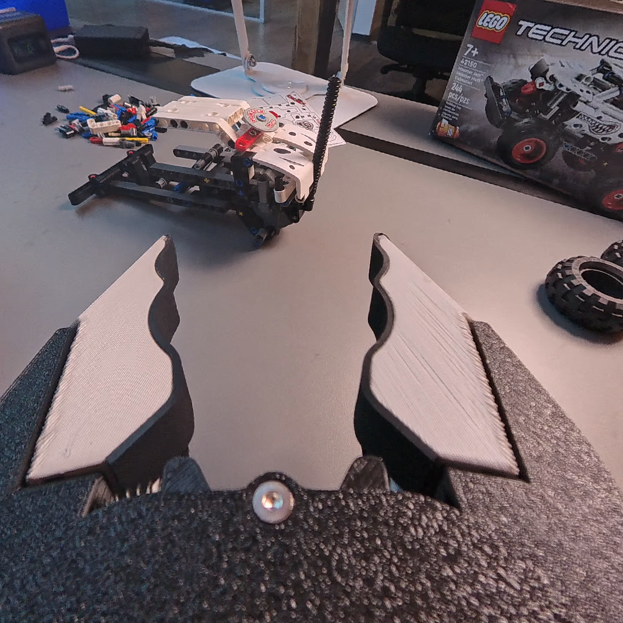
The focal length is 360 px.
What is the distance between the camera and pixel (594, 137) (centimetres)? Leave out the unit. 32.1
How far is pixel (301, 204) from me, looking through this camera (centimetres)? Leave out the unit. 24.8
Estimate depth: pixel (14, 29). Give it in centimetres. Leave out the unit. 38.4
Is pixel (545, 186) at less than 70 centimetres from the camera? Yes
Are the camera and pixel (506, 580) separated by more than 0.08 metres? No
